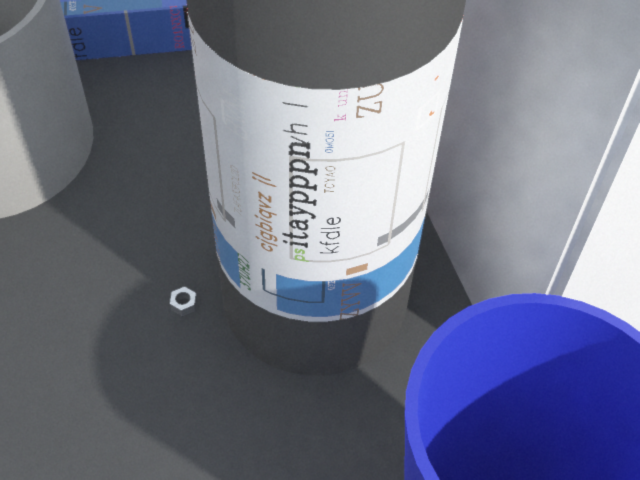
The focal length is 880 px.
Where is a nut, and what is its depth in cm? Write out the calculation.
Pixel: (183, 295)
Edge pixels: (183, 287), (183, 315)
Apparent size = 315 - 287 = 28 px
Real size ~ 1.2 cm
Distance = focal length * real size / apparent size = 880 * 1.2 / 28 = 37.7 cm
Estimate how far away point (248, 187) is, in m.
0.258
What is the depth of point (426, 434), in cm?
25.3
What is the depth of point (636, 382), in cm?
23.1
